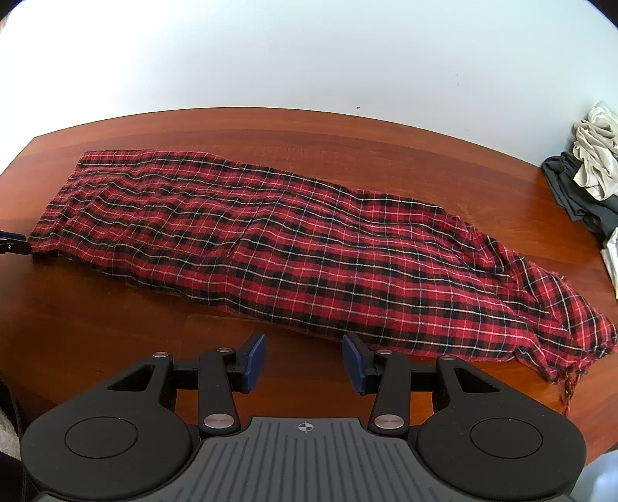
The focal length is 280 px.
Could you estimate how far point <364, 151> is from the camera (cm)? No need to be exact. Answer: Its depth is about 47 cm.
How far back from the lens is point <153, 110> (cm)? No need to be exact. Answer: Somewhere near 51 cm.
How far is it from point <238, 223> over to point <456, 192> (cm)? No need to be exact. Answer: Looks like 36 cm.
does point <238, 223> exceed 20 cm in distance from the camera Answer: Yes
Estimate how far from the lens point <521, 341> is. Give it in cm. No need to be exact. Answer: It's roughly 25 cm from the lens.
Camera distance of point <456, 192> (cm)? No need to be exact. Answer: Point <456, 192> sits about 43 cm away.
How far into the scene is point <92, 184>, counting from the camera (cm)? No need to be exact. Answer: Roughly 34 cm.
